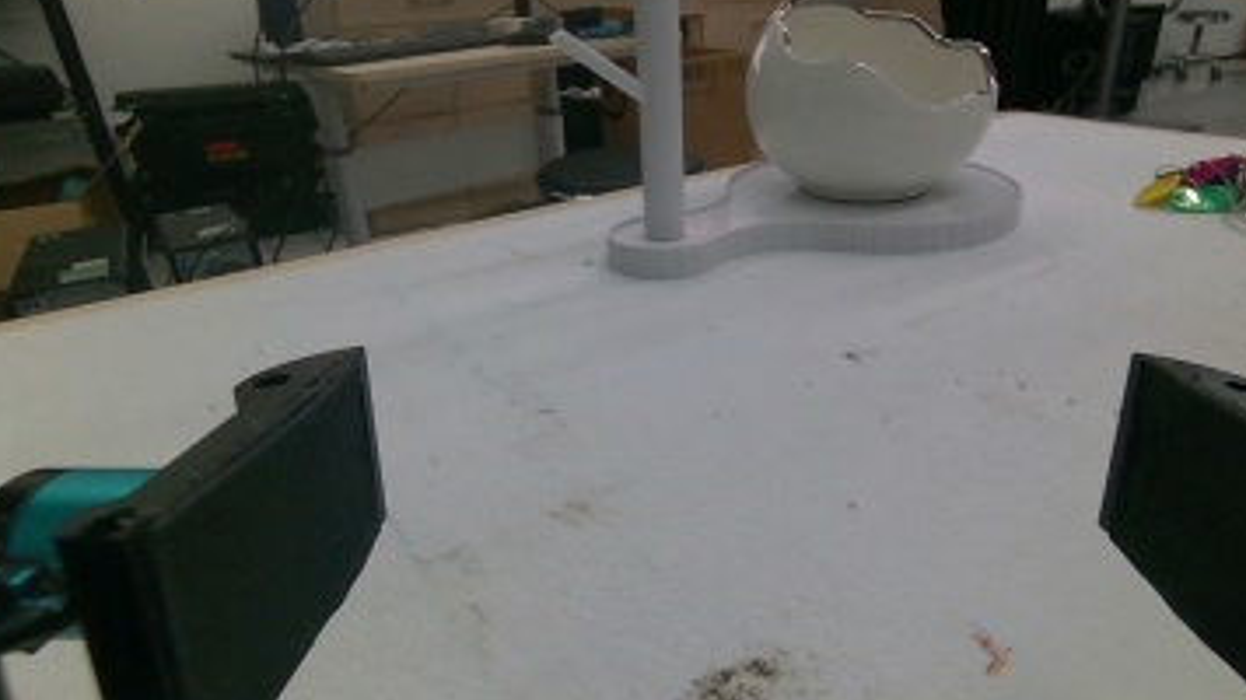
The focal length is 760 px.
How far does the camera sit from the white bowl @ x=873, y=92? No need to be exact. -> about 0.37 m
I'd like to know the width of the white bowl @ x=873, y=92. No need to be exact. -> about 0.13 m
